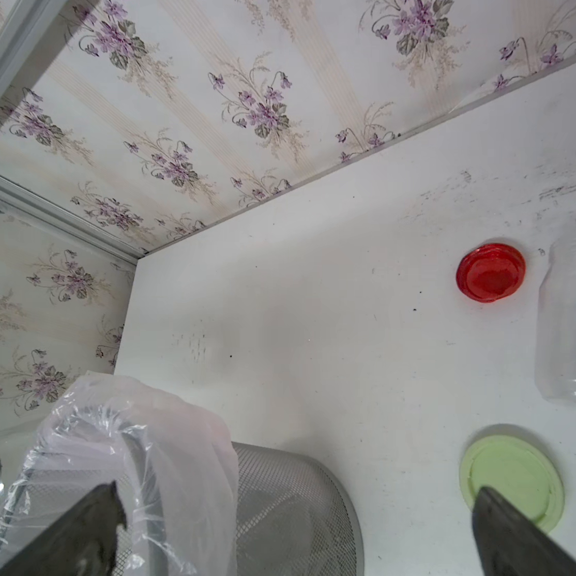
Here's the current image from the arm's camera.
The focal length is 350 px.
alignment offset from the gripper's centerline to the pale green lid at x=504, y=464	Right by 194 mm, then down by 176 mm
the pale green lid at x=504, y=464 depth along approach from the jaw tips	167 mm
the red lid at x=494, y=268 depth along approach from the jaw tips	295 mm
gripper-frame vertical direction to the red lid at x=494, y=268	Down
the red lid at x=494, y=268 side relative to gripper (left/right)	Right
